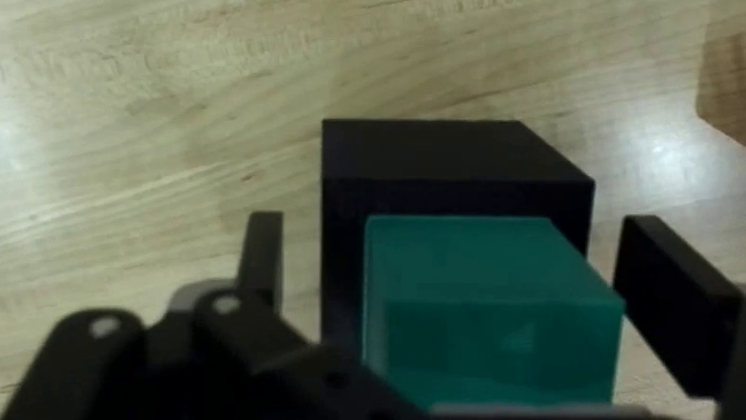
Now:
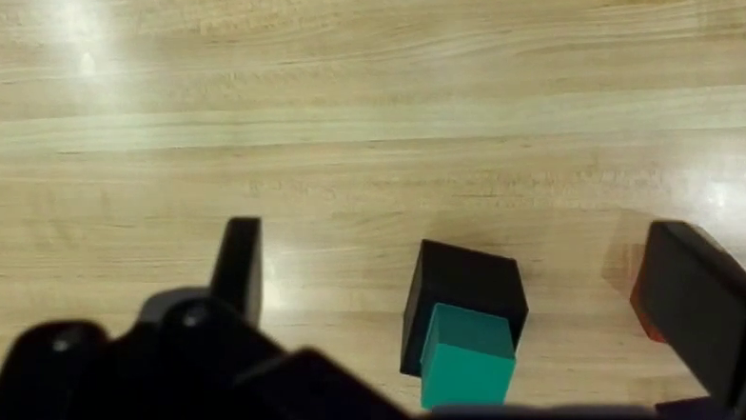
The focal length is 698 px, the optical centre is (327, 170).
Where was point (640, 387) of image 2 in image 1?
out of view
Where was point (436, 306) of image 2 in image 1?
[370, 225]
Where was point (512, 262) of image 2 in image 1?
[516, 126]
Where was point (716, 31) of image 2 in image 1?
out of view
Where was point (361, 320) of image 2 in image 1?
hidden
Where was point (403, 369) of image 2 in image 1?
hidden
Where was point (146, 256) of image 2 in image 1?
out of view
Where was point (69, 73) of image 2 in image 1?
out of view
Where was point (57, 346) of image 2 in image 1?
on the gripper
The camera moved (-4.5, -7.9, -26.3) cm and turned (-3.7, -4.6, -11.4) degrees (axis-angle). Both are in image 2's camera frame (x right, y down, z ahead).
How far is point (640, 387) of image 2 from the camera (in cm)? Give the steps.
Match in image 1: out of view, so can't triangulate
Depth by eye ≈ 50.6 cm
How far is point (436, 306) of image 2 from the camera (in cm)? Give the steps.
Match in image 1: (370, 225)
Lens distortion: small
Corrected for the turn = (370, 225) rotated by (3.7, 4.6, 11.4) degrees = (419, 193)
Shift in y = 193 - 306 = -113 px
Pixels from centre = 193 - 170 = 23 px
Depth = (focal length · move down - pixels from centre · move ahead) / shift = (698 · (-7.9) - 23 · (-26.3)) / (-113) = (-5514.2 - (-604.9)) / (-113) = -4909.3 / (-113) = 43.4 cm
